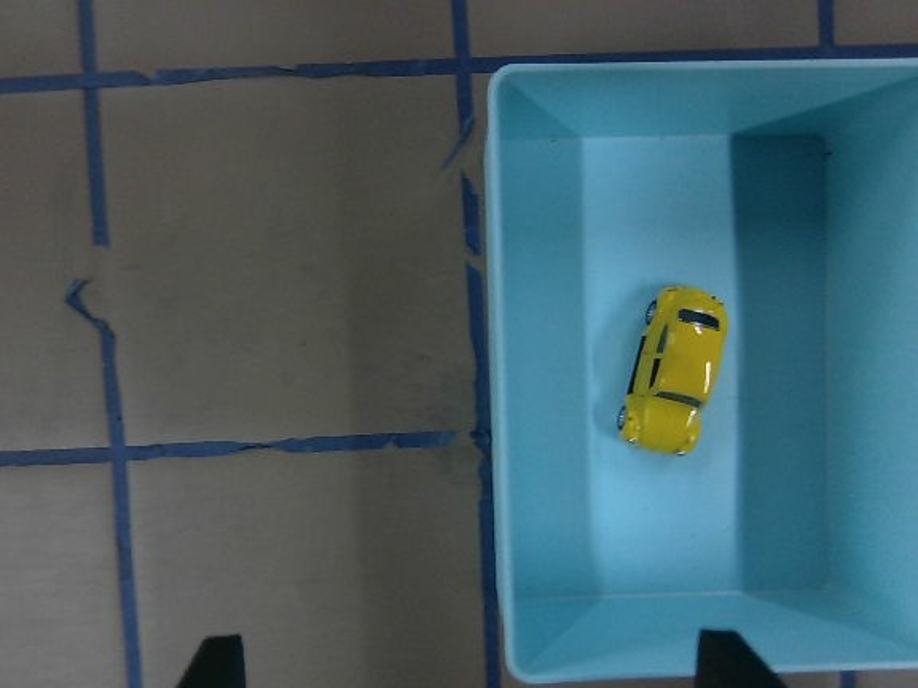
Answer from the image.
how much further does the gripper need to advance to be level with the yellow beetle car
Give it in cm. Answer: Still 29cm.
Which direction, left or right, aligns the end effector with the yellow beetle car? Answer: Easy: right.
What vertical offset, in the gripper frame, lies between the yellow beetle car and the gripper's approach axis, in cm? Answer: About 4cm up.
